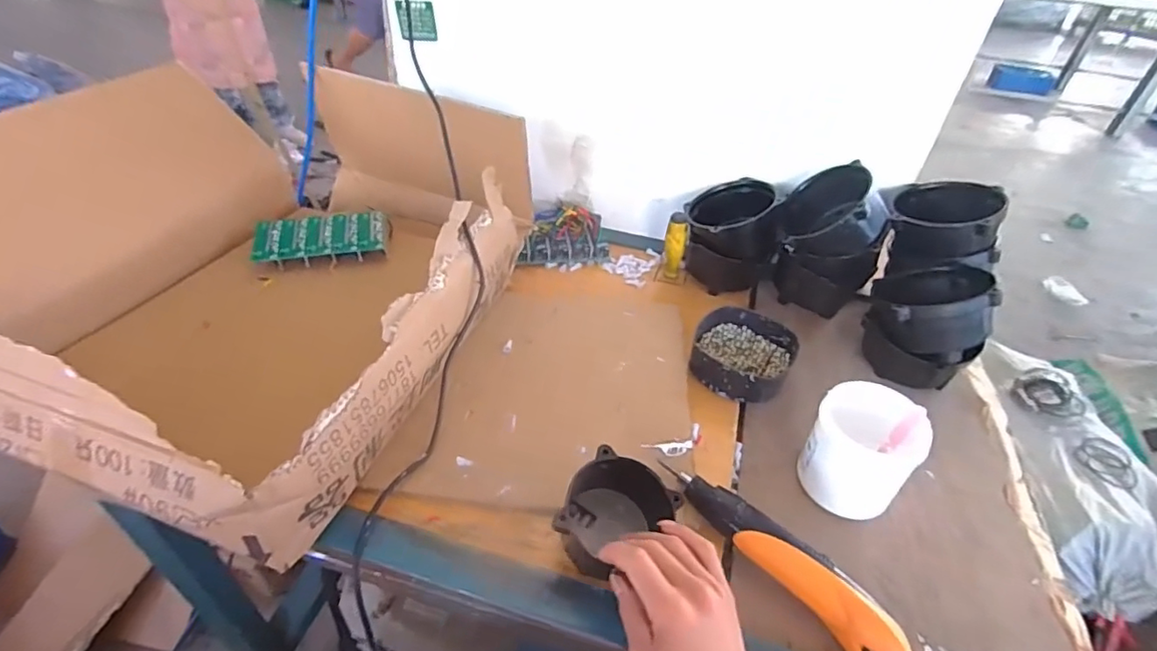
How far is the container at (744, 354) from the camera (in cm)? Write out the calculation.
Opposite edges: (694, 331), (785, 377)
Real size: about 12.8 cm
Size in pixels = sqrt((785 - 694)^2 + (377 - 331)^2) = 102 px
Focal length: about 560 px
Distance = focal length * real size / size in pixels = 560 * 12.8 / 102 = 70.3 cm
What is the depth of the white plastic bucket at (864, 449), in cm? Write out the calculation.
Opposite edges: (890, 388), (840, 517)
Real size: about 13.9 cm
Size in pixels = sqrt((890 - 840)^2 + (517 - 388)^2) = 138 px
Distance = focal length * real size / size in pixels = 560 * 13.9 / 138 = 56.4 cm
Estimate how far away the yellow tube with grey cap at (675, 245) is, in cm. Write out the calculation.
Opposite edges: (681, 211), (669, 278)
Real size: about 10.2 cm
Size in pixels = sqrt((681 - 669)^2 + (278 - 211)^2) = 68 px
Distance = focal length * real size / size in pixels = 560 * 10.2 / 68 = 84.0 cm
